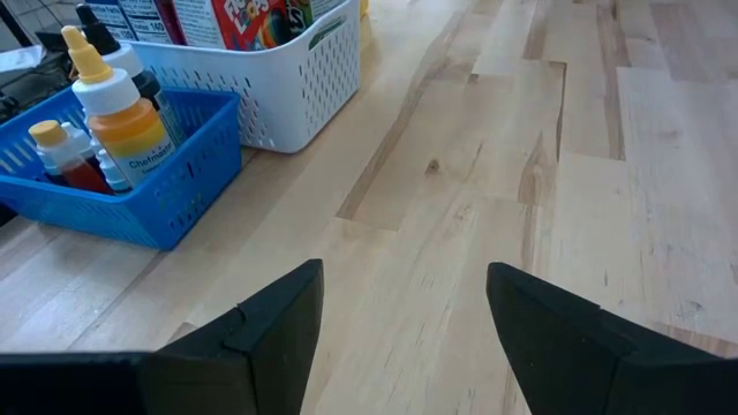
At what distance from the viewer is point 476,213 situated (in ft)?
0.776

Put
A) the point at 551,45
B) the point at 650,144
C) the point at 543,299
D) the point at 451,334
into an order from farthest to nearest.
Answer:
1. the point at 551,45
2. the point at 650,144
3. the point at 451,334
4. the point at 543,299

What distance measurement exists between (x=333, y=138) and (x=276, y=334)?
25.3cm

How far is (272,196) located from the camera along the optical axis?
26.4cm

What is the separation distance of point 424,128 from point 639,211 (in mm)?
161

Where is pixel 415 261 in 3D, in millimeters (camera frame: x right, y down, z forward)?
(25, 28, 214)

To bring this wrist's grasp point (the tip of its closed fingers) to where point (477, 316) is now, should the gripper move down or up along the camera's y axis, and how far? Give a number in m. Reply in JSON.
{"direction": "down", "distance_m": 0.034}

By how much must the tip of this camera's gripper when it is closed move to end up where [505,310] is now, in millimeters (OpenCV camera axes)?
(24, 6, -15)

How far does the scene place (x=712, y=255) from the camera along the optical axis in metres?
0.200

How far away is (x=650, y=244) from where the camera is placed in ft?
0.683

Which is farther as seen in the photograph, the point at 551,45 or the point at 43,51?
the point at 43,51

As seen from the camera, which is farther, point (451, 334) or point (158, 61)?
point (158, 61)

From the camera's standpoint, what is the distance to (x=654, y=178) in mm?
246

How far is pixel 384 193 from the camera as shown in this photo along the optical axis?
0.257 metres

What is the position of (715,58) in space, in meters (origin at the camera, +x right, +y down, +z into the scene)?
(0.327, -0.146, 0.353)

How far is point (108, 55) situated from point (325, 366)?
0.704ft

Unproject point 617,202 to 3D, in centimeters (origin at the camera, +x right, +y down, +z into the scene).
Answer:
(15.4, -0.6, 23.3)

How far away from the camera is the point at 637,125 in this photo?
289 mm

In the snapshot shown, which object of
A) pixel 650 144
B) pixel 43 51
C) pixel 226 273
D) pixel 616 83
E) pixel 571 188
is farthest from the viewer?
pixel 43 51

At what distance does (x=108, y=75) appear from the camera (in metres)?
0.193

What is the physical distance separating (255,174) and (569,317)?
251 mm

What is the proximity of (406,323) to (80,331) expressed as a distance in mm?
175

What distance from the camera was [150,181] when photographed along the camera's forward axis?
0.198m

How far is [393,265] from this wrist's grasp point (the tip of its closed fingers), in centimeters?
10.4

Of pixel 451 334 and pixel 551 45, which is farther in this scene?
pixel 551 45

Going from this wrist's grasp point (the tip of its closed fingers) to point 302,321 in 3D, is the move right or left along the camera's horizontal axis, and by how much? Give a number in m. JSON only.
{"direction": "left", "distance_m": 0.026}

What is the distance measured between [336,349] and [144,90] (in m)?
0.192
